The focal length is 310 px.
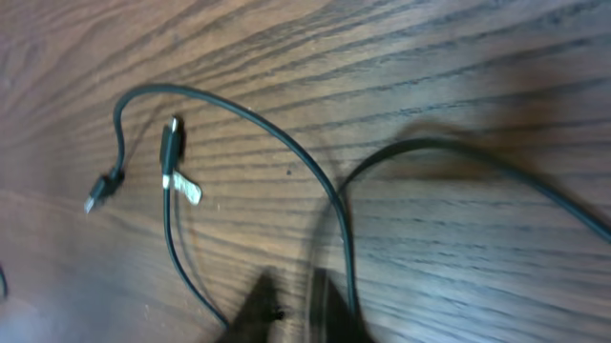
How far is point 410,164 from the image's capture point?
114 millimetres

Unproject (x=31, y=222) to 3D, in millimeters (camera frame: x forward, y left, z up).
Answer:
(311, 274, -53)

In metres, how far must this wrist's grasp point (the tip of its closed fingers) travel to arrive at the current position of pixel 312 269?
0.057

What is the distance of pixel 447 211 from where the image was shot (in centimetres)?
11.2

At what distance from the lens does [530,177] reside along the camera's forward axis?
3.79 inches

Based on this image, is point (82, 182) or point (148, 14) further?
point (82, 182)

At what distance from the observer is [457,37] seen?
96 mm

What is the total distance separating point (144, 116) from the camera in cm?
17.9

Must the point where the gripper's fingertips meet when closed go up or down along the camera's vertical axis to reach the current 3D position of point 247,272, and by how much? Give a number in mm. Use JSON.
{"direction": "down", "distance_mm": 23}

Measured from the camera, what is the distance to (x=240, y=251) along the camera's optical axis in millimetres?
171

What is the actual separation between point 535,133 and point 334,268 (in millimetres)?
94

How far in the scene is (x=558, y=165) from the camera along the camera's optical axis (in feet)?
0.303

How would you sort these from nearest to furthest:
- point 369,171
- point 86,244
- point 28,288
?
point 369,171, point 86,244, point 28,288

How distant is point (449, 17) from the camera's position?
9.5 cm

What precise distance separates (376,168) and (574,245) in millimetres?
66

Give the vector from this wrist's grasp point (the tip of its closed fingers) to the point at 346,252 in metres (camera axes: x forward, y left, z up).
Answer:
(0.041, -0.019, -0.001)

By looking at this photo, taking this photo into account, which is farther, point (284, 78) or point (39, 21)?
point (39, 21)

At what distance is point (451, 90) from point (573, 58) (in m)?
0.031

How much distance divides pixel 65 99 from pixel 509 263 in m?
0.274

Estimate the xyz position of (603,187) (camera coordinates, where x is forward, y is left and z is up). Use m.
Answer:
(0.089, -0.087, -0.005)

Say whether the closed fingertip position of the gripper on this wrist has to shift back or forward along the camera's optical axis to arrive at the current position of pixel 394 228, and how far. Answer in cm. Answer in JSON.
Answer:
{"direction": "forward", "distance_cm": 2.9}

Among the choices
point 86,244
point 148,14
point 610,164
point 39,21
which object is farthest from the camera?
point 86,244

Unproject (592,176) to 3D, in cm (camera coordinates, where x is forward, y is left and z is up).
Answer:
(8.9, -8.4, -0.2)

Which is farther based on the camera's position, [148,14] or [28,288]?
[28,288]

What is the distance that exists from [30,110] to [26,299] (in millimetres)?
295

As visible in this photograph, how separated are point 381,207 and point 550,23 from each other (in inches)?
3.04

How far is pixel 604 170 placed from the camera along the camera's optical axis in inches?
3.45
